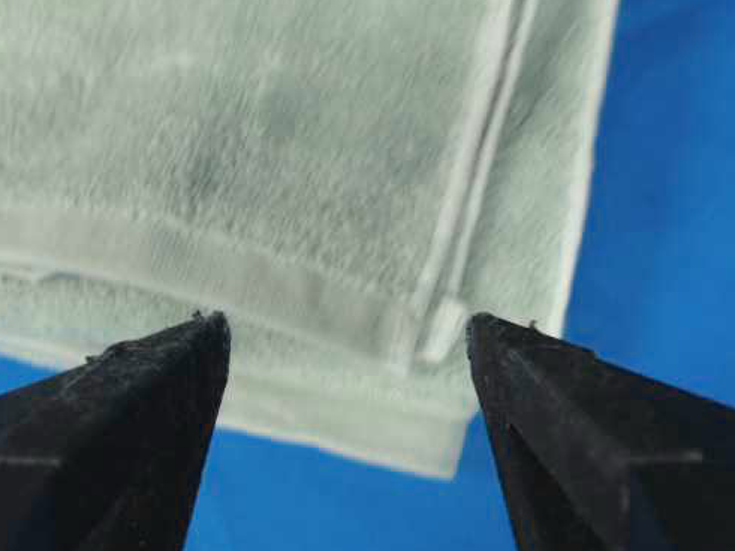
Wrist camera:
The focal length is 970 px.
Tell me the distance from the viewpoint to the surface at 259,461. Give it in inches. Tell me briefly.
=> The camera sees the surface at 259,461 at a depth of 12.4 inches.
Tell me the distance from the viewpoint to the surface at 138,225. Give it in inches. Tell me briefly.
=> The camera sees the surface at 138,225 at a depth of 11.2 inches.
Tell me the distance from the viewpoint to the surface at 205,279. Give it in inches. Tell me briefly.
=> The camera sees the surface at 205,279 at a depth of 11.0 inches.
Tell me the distance from the viewpoint to the surface at 731,105. Give it in inches. Tell me briefly.
=> The camera sees the surface at 731,105 at a depth of 13.2 inches.
Tell me the distance from the viewpoint to the surface at 376,204. Give it in inches. Tell me briefly.
=> The camera sees the surface at 376,204 at a depth of 11.3 inches.
Tell me the distance from the viewpoint to the surface at 675,282. Give it in inches. Tell me briefly.
=> The camera sees the surface at 675,282 at a depth of 12.8 inches.
the depth at the surface at 412,373 in inches? Tell me briefly.
=> Measured from the camera, the surface at 412,373 is 11.4 inches away.
Please estimate how far the surface at 412,373 lies from the surface at 259,461. Give it in inches. Tell me briefly.
=> The distance separating the surface at 412,373 and the surface at 259,461 is roughly 2.5 inches.
